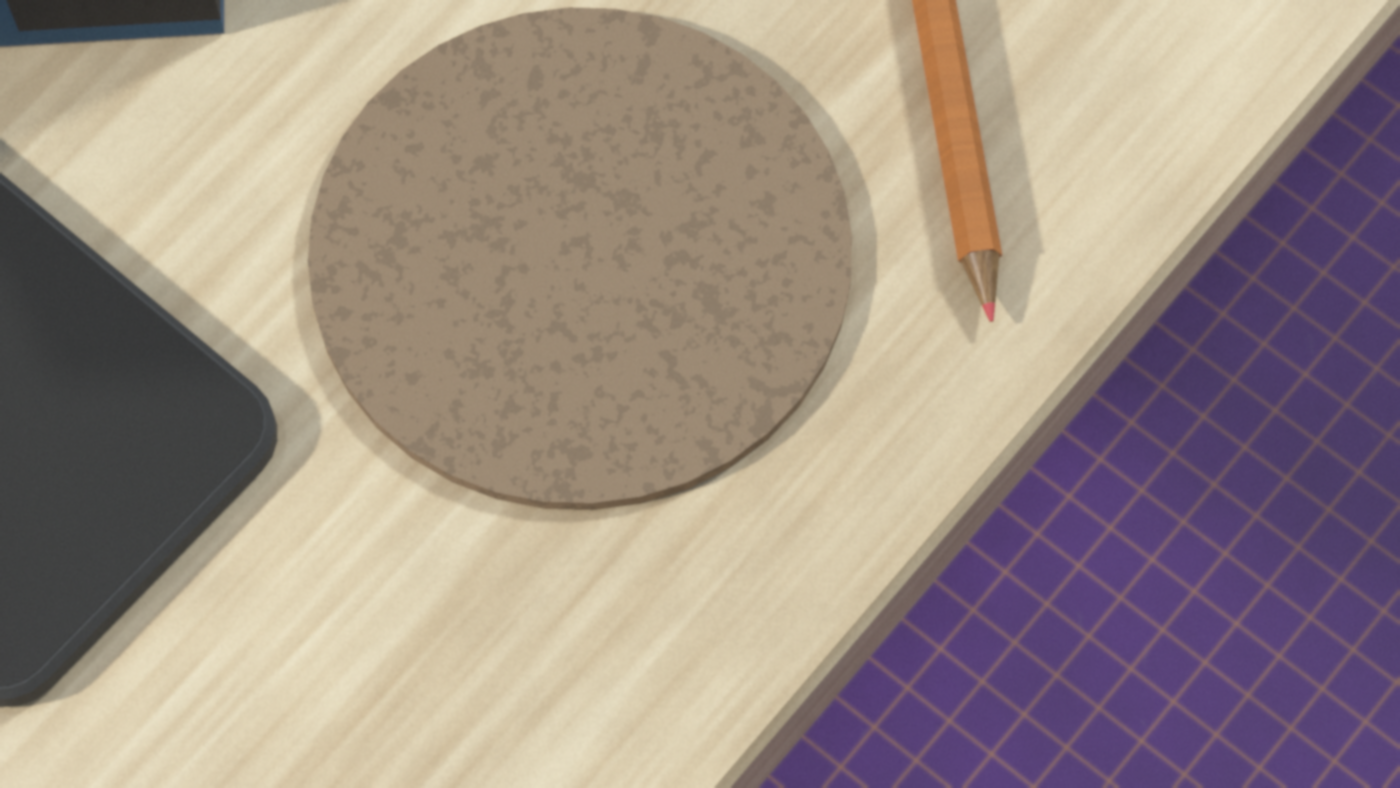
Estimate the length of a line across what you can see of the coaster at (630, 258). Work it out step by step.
Real size: about 10.4 cm
Edges: (308, 258), (851, 258)
Size in the image = 851 - 308 = 543 px
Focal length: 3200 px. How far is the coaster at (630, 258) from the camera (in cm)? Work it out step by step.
Distance from the camera = focal length * real size / size in the image = 3200 * 10.4 / 543 = 61.3 cm
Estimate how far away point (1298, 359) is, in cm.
152.8
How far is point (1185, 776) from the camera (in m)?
1.451
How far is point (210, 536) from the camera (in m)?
0.597
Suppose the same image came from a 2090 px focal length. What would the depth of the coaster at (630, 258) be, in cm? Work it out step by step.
Distance from the camera = focal length * real size / size in the image = 2090 * 10.4 / 543 = 40.0 cm
